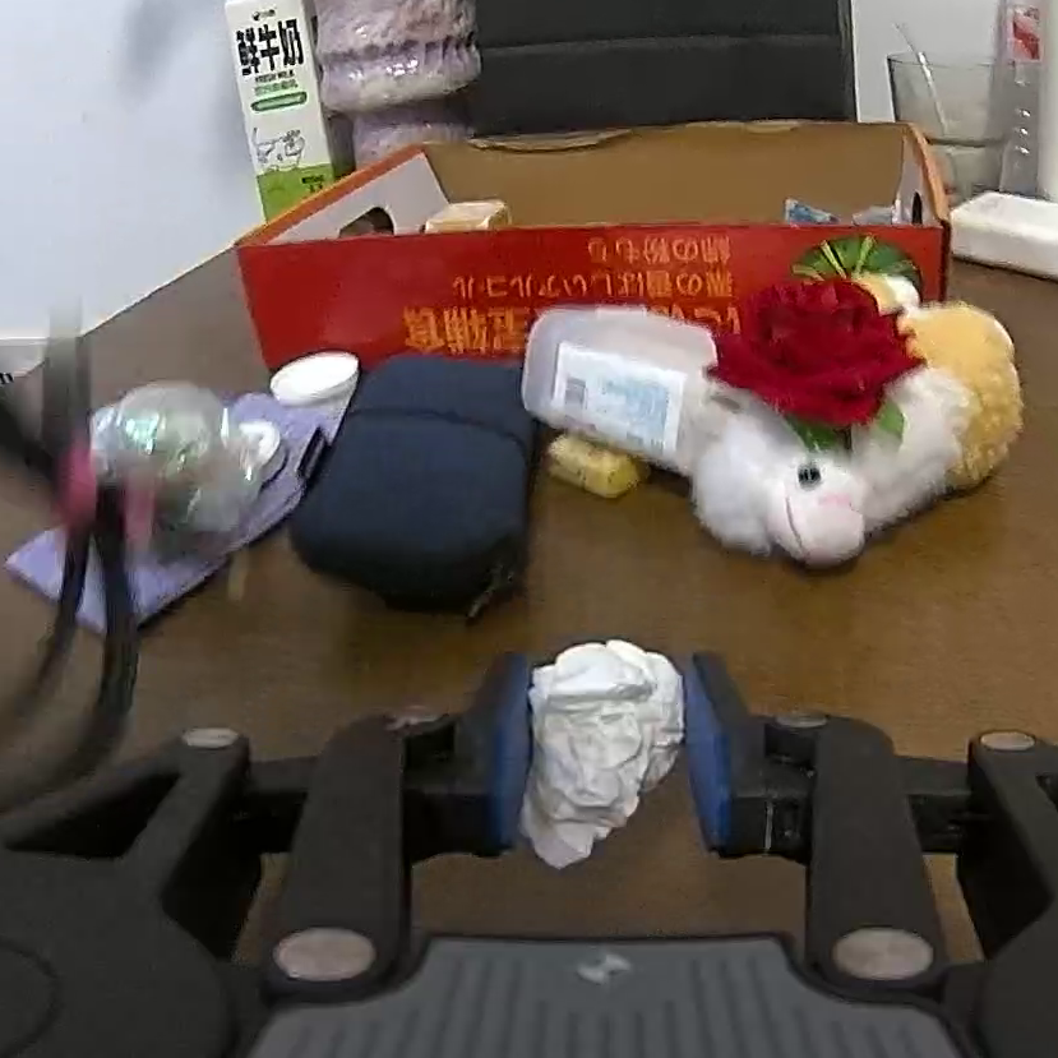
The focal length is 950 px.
Question: Starting a slow upward pan at the bottom of the picture, which would a viewer see before the other: the crumpled white paper wad or the shiny ball?
Answer: the crumpled white paper wad

Question: Suppose the image is rotated so its left edge becomes the top edge. Would the shiny ball be below or above the crumpled white paper wad?
Answer: above

Question: If you crop this photo a little at a time from the top edge, which of the crumpled white paper wad or the dark blue pouch gets cut off first?
Answer: the dark blue pouch

Question: Turning the image 90 degrees clockwise, in which half would the shiny ball land, bottom or top?
Answer: top

Question: Were this image turned on its side counterclockwise, would the dark blue pouch be shown below or above the red rose located at [812, 347]?
Answer: below

Question: To slide the dark blue pouch until it touches the crumpled white paper wad, which way, right or left, must the dark blue pouch be pushed as seen in the image?
Answer: right

